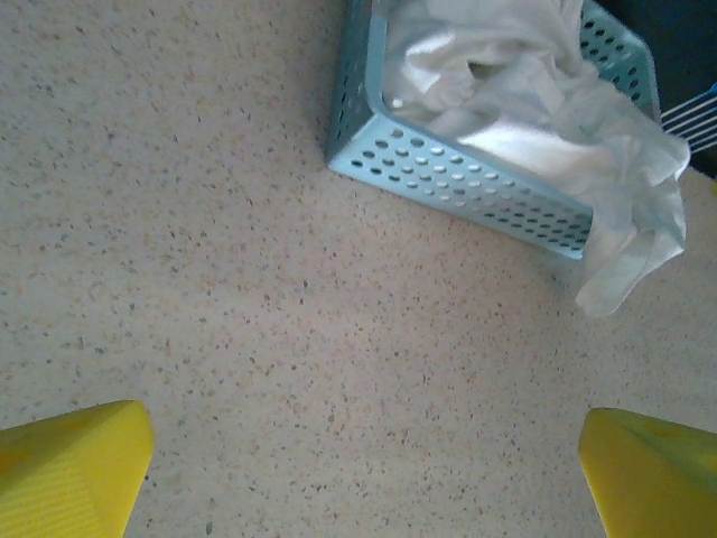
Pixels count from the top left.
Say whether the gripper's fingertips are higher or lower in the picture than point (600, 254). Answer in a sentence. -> The gripper's fingertips are lower in the picture.
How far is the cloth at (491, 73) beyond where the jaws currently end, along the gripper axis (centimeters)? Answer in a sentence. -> Counting only the direction the gripper points, the cloth at (491, 73) is ahead of the jaw tips by 25.6 centimeters.
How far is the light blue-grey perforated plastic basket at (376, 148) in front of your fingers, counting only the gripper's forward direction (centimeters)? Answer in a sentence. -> Along the gripper's pointing direction, the light blue-grey perforated plastic basket at (376, 148) lies ahead of the fingertips by 20.3 centimeters.
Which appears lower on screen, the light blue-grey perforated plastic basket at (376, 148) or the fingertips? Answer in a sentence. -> The fingertips are lower in the image.
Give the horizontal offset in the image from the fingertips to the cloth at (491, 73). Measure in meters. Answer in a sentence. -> Compared with the fingertips, the cloth at (491, 73) sits off to the side by 0.084 meters right.
